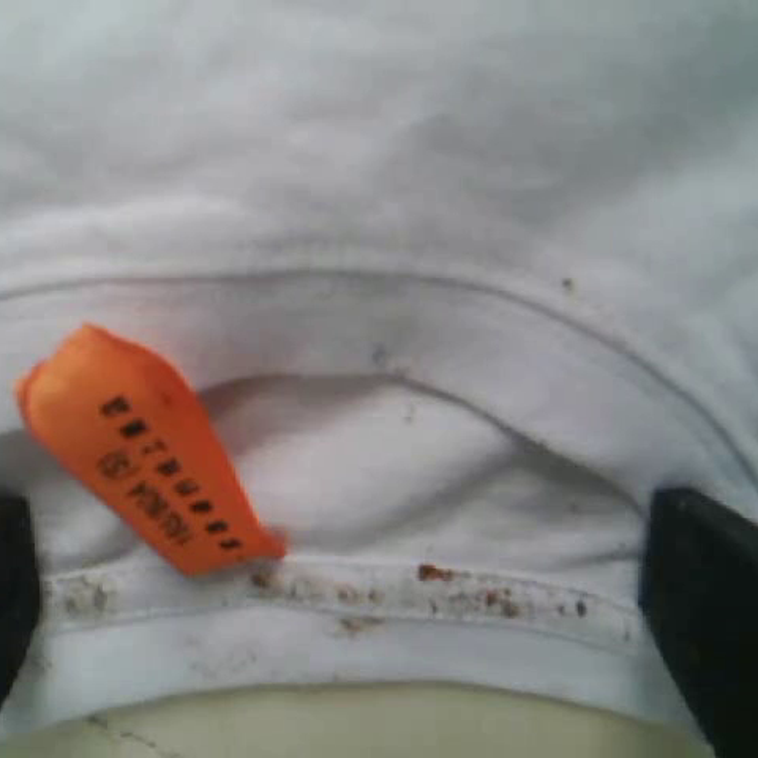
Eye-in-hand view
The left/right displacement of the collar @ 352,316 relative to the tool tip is 0.001 m to the right.
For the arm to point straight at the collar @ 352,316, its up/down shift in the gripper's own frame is 0.039 m up.
